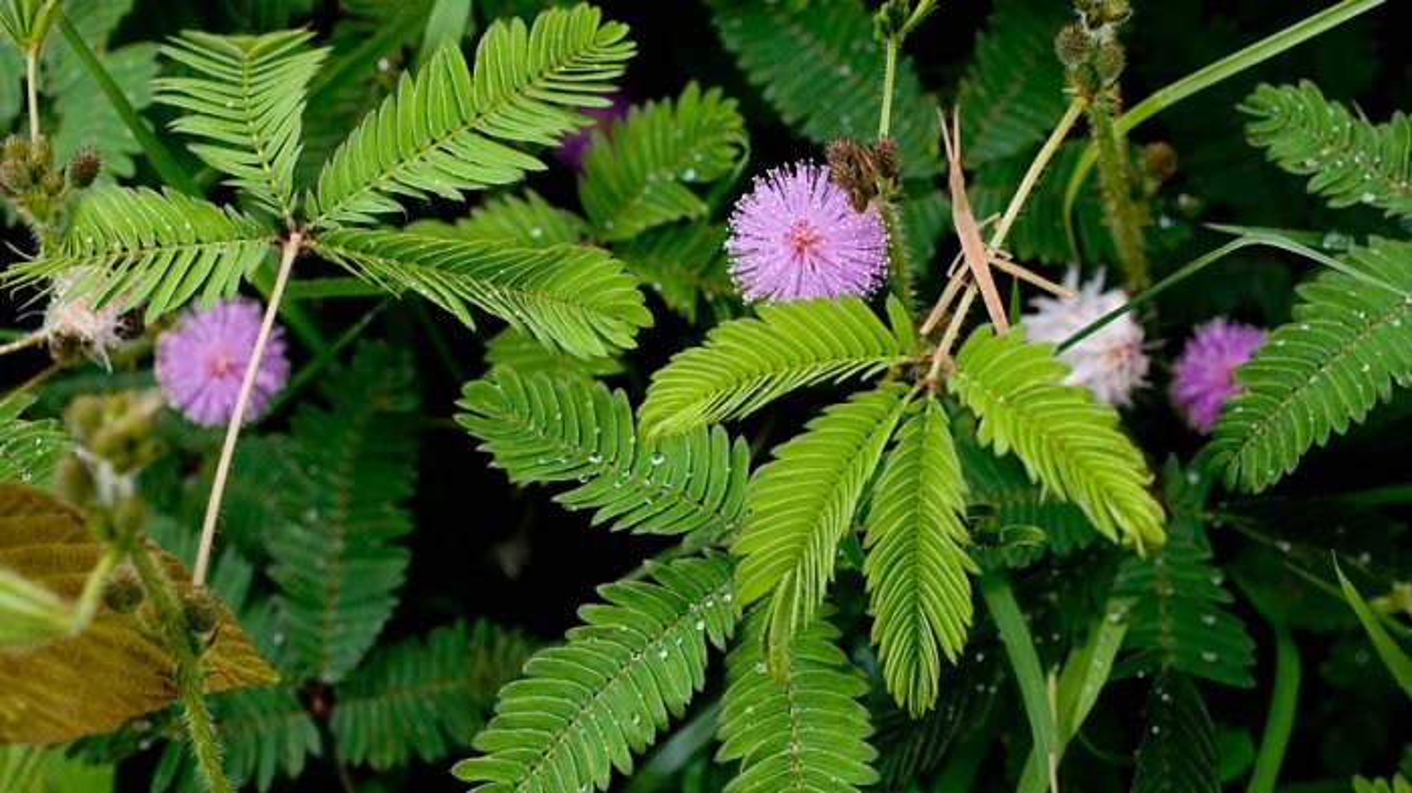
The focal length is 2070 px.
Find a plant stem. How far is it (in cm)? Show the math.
Pixel: (241, 406)
Edge pixels: (192, 580), (293, 233)
Size in the image = sqrt((293 - 192)**2 + (580 - 233)**2) = 361 px
Physical size ~ 4.2 cm
Depth = focal length * physical size / size in the image = 2070 * 4.2 / 361 = 24.1 cm
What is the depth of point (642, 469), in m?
0.251
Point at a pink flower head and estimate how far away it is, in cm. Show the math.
Pixel: (803, 239)
Edge pixels: (731, 224), (886, 257)
Size in the image = sqrt((886 - 731)**2 + (257 - 224)**2) = 158 px
Physical size ~ 1.9 cm
Depth = focal length * physical size / size in the image = 2070 * 1.9 / 158 = 24.9 cm
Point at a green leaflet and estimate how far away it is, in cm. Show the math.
Pixel: (507, 285)
Edge pixels: (317, 241), (648, 317)
Size in the image = sqrt((648 - 317)**2 + (317 - 241)**2) = 340 px
Physical size ~ 4.1 cm
Depth = focal length * physical size / size in the image = 2070 * 4.1 / 340 = 25.0 cm
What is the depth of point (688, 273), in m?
0.294
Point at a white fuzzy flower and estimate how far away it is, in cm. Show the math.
Pixel: (1102, 348)
Edge pixels: (1064, 277), (1132, 390)
Size in the image = sqrt((1132 - 1064)**2 + (390 - 277)**2) = 132 px
Physical size ~ 1.9 cm
Depth = focal length * physical size / size in the image = 2070 * 1.9 / 132 = 29.8 cm
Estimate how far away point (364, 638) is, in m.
0.296
